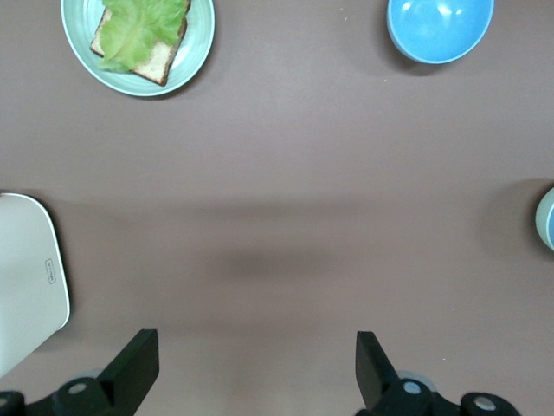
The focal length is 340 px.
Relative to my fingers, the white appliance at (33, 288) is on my left.
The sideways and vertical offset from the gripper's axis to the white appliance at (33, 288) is 33.1 centimeters to the left and 6.9 centimeters down.
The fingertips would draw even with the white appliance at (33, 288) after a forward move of 28.9 centimeters.
